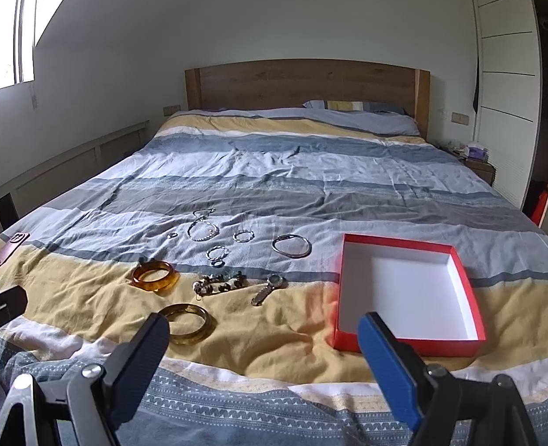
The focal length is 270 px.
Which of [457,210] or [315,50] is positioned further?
[315,50]

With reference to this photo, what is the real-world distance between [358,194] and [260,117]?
3.705 ft

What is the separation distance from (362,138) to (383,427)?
1.415 m

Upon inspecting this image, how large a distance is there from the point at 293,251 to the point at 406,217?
299mm

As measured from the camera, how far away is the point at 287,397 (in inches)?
7.94

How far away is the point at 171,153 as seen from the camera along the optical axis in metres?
1.171

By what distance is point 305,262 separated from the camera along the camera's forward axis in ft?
1.477

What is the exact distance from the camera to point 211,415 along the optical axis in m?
0.185

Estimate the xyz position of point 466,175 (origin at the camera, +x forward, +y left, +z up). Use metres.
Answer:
(0.880, -0.784, 0.205)

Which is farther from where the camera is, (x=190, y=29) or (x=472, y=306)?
(x=190, y=29)

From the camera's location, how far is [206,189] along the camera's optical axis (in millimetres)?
744

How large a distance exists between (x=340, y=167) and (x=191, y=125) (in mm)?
1060

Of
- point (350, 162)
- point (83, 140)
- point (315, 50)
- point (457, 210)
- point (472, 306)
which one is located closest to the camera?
point (472, 306)

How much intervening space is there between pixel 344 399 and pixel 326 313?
141 millimetres

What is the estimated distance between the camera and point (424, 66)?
1567mm

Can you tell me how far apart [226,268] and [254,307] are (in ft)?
0.335

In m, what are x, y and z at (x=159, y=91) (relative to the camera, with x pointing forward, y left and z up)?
(1.986, 0.975, 1.157)

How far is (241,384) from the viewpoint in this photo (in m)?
0.225

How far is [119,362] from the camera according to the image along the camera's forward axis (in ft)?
0.224

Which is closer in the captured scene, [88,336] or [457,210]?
[88,336]

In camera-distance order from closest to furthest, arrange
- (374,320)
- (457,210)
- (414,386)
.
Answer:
(414,386) → (374,320) → (457,210)

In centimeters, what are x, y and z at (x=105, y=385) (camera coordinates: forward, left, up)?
(5.7, 5.0, -4.7)

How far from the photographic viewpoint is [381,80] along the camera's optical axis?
165.7cm
